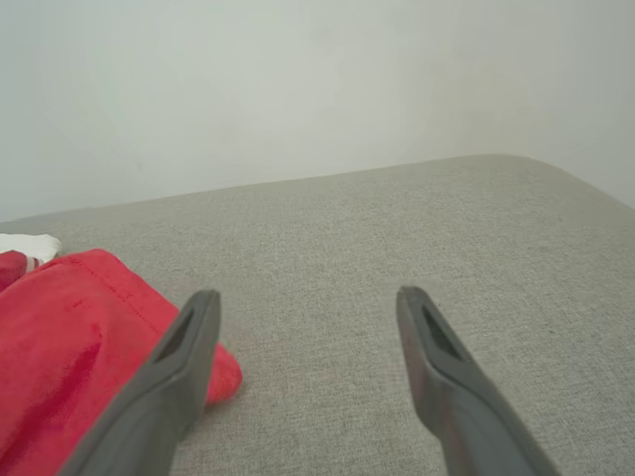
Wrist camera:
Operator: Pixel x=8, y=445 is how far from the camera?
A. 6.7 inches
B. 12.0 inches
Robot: A. 6.7 inches
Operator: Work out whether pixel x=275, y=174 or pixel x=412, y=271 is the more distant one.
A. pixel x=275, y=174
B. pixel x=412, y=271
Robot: A. pixel x=275, y=174
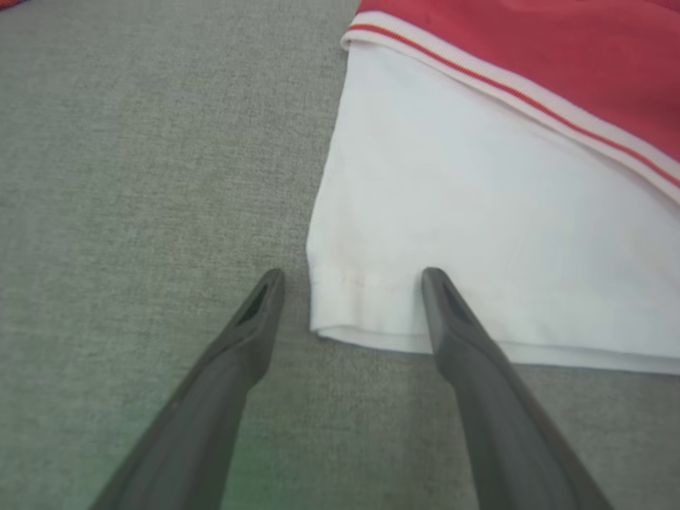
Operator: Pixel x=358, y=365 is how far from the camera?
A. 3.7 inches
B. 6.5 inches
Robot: A. 3.7 inches
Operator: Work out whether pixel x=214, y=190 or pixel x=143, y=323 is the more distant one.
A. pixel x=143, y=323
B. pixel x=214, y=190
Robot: B. pixel x=214, y=190
